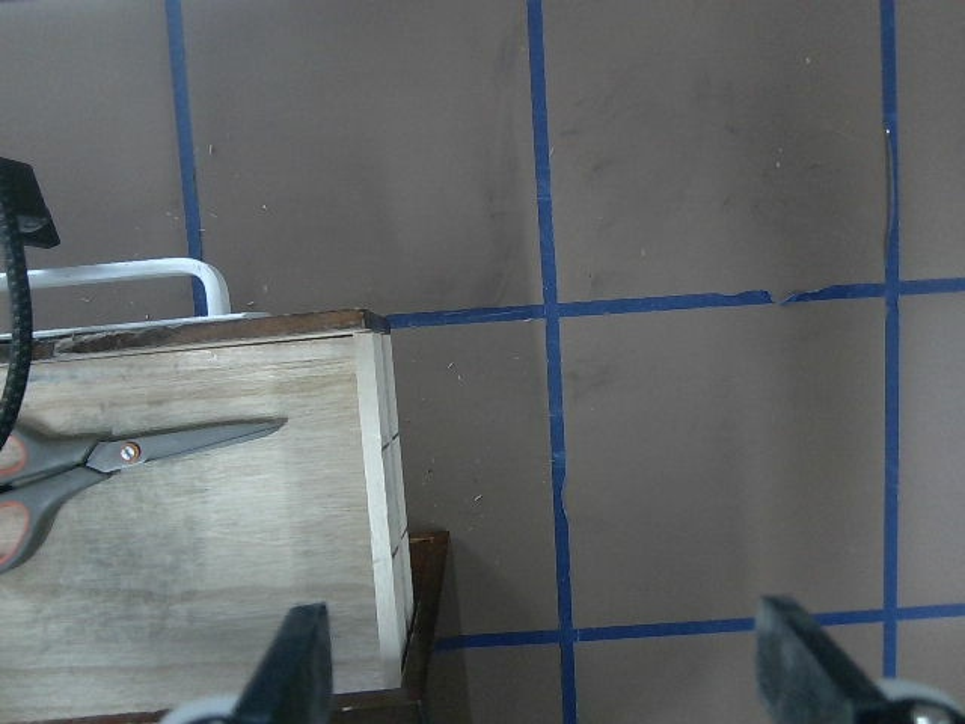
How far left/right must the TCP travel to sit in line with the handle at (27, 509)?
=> Maybe 0.256 meters left.
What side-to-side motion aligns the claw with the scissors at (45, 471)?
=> About 0.246 meters left.
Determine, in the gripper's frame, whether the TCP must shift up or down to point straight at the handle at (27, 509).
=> The gripper should go down.
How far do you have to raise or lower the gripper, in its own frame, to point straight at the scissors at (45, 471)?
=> Go 0.020 meters down.
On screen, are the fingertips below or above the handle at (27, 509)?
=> In the 2D image, the fingertips are below the handle at (27, 509).
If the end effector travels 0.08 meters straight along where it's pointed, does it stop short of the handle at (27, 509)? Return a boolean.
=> true
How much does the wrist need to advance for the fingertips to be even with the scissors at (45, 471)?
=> About 0.205 meters along the axis.
